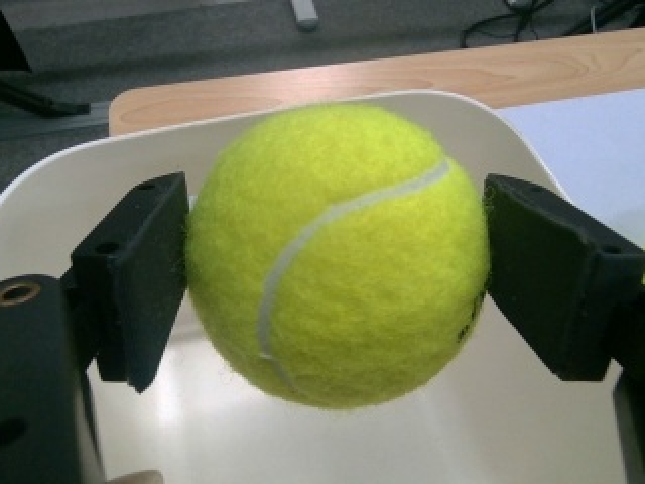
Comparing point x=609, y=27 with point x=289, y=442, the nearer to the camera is point x=289, y=442.
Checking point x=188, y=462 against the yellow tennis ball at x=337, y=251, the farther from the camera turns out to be point x=188, y=462.
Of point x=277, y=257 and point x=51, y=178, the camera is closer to point x=277, y=257.
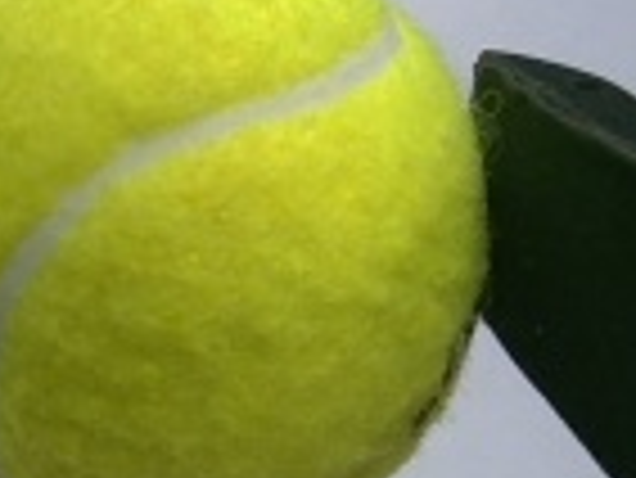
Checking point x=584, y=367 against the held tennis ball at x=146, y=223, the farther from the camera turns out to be point x=584, y=367.
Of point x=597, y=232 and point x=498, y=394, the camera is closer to point x=597, y=232.
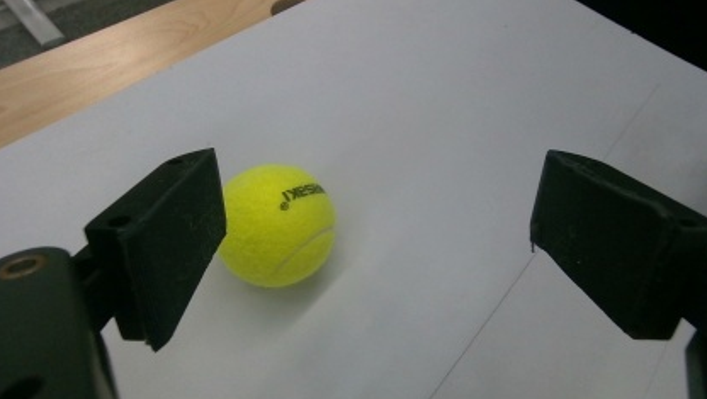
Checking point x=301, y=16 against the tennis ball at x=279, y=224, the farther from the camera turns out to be point x=301, y=16.
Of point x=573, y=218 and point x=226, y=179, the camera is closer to point x=573, y=218.
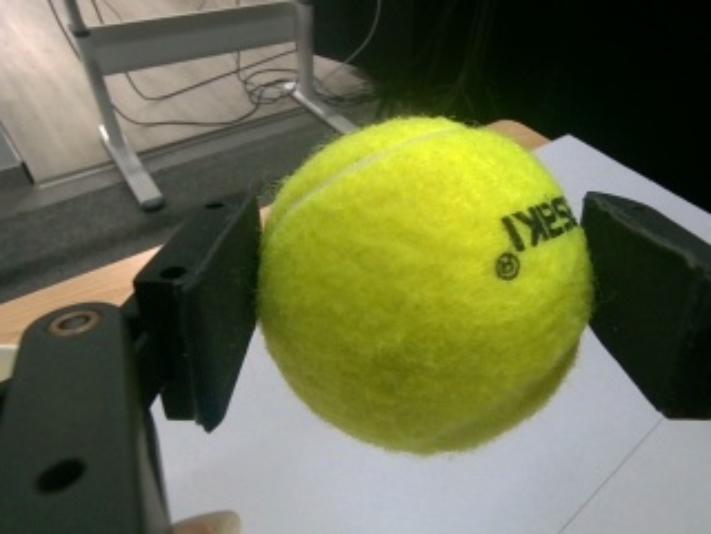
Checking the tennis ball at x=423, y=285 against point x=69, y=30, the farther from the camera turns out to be point x=69, y=30.
